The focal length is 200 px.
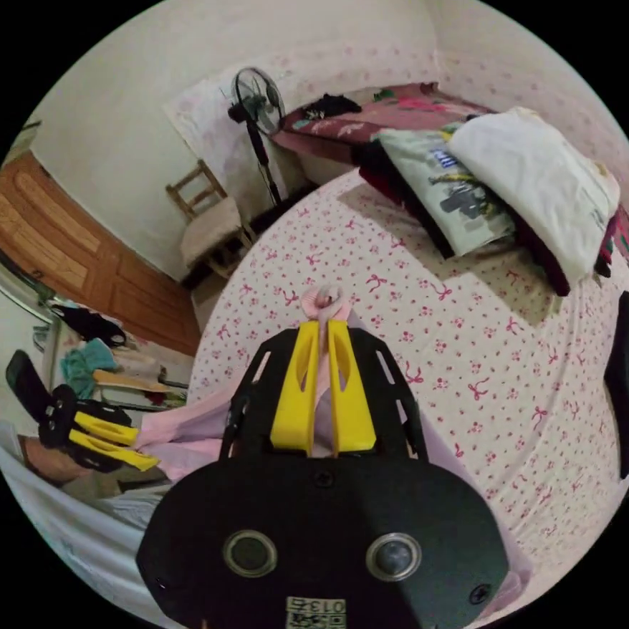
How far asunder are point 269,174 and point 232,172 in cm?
32.4

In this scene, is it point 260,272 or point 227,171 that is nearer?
point 260,272

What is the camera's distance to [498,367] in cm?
18.9

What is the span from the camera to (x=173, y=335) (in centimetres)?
113.9

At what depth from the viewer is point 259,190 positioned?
4.596 feet

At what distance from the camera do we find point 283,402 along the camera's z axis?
0.230ft

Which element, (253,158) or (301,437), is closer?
(301,437)

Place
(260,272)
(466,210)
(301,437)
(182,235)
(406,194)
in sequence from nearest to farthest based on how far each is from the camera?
(301,437) < (466,210) < (406,194) < (260,272) < (182,235)

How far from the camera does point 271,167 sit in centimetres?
131.1

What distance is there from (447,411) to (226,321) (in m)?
0.376

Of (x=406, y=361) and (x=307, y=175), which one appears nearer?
(x=406, y=361)

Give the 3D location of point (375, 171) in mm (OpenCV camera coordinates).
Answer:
(108, -259, 301)

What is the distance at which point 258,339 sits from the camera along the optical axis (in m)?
0.314

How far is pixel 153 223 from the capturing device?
112.6 centimetres

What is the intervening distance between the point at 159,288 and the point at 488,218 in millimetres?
1820

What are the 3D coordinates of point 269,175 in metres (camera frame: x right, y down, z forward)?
(-0.302, -0.925, 1.140)

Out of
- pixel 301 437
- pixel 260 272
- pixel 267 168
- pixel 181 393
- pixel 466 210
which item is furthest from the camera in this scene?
pixel 267 168

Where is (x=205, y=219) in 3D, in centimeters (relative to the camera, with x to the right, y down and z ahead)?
(-73.8, -64.8, 117.2)

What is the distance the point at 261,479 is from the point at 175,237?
1.796 meters

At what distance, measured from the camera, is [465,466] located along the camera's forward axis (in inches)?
6.08

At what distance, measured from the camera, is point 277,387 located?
7.6 cm

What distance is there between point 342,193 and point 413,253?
232 millimetres

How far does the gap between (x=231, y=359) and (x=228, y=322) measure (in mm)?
73
